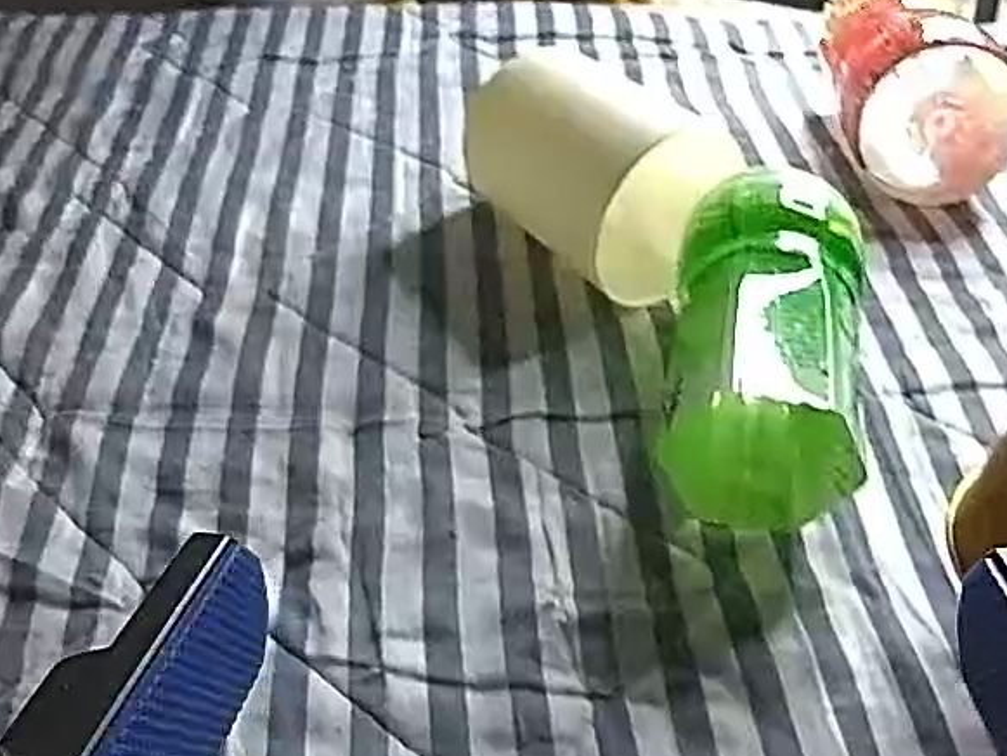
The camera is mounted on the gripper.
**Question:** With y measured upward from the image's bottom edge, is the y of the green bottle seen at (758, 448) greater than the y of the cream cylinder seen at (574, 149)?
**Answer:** No.

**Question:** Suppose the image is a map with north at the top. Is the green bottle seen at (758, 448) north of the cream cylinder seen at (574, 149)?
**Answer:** No.

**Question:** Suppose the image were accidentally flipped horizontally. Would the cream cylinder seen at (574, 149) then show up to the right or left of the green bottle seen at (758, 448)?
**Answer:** Right.

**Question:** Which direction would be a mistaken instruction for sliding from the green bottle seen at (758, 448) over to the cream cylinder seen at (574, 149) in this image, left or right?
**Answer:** Right.

